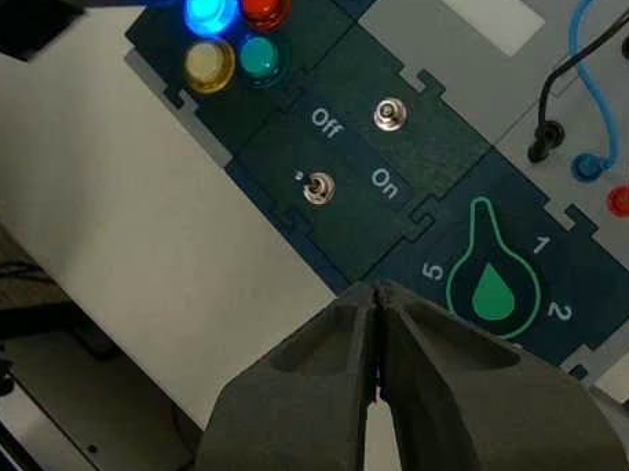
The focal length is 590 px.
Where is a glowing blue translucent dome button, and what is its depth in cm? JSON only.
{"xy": [211, 3], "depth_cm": 32.9}
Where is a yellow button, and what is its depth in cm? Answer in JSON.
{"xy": [211, 54], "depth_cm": 32.7}
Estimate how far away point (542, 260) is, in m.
0.275
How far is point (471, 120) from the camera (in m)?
0.290
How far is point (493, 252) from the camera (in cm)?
26.4
